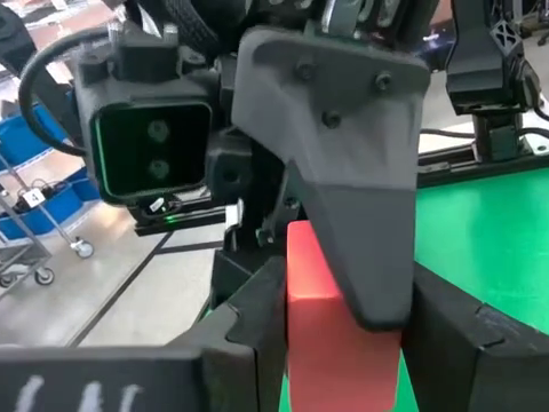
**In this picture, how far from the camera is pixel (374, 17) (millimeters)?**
118 mm from the camera.

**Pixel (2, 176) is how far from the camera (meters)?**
About 2.981 m.

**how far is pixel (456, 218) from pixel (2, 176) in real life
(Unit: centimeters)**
About 344.4 cm.

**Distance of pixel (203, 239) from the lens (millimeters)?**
Close to 2605 mm.

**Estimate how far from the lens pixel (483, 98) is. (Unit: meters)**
Estimated at 0.403 m.

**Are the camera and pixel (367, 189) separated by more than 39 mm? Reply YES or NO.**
YES

